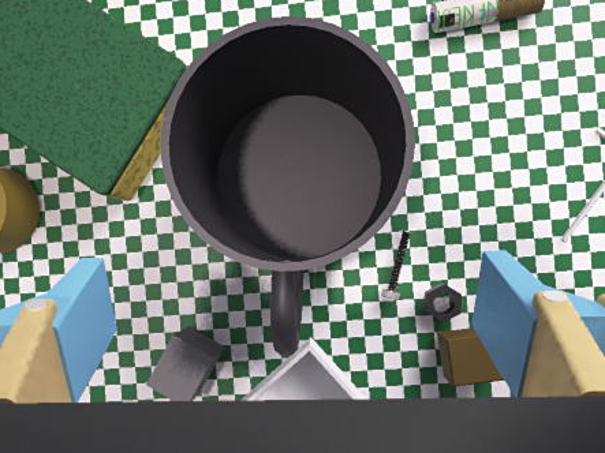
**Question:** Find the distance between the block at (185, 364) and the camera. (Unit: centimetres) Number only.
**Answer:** 24.3

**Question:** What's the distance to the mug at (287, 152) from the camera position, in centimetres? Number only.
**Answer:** 27.0

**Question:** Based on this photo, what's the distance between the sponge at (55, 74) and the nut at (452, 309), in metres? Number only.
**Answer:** 0.217

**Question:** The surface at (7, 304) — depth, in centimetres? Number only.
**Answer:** 27.7

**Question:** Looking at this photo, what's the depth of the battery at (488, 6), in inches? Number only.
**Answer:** 10.2

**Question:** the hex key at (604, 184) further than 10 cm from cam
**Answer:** yes

